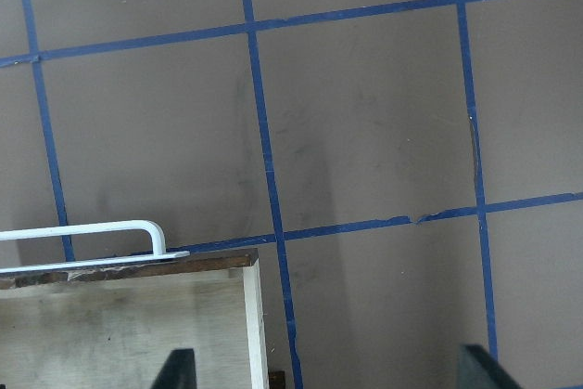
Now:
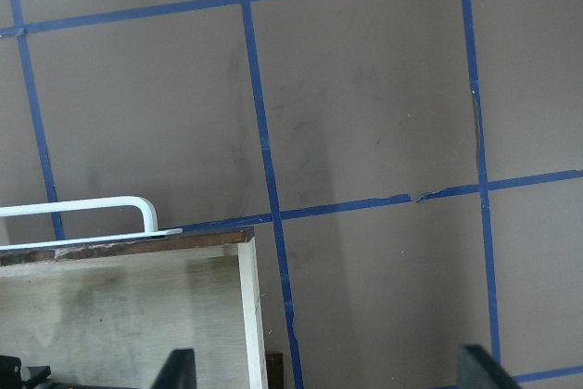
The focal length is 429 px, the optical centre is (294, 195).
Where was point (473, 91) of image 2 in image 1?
[470, 117]
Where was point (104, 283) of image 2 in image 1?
[113, 303]
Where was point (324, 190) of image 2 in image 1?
[326, 212]
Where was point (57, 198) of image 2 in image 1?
[67, 221]
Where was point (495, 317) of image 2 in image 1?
[494, 337]
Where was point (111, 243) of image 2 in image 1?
[121, 266]
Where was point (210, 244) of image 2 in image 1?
[217, 268]
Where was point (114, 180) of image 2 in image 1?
[123, 201]
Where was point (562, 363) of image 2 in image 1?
[560, 383]
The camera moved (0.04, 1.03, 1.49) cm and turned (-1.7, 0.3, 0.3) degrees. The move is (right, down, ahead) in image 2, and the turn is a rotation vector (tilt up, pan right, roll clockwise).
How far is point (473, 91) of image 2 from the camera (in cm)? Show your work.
In image 1: (470, 117)
Lens distortion: small
With the camera's turn undone = (470, 117) rotated by (1.7, -0.3, -0.3) degrees = (468, 103)
Disparity in y = 103 − 91 = 12 px
Pixels from centre = 103 − 195 = -92 px
Depth = (focal length × move down − pixels from centre × move ahead) / disparity = (429 × 1.03 − (-92) × 1.49) / 12 = (441.87 − (-137.08)) / 12 = 578.95 / 12 = 48.2 cm
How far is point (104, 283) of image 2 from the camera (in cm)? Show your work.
In image 1: (113, 303)
Lens distortion: small
With the camera's turn undone = (113, 303) rotated by (1.7, -0.3, -0.3) degrees = (112, 291)
Disparity in x = 112 − 104 = 8 px, too small to triangulate
Depth ≈ 37.5 cm
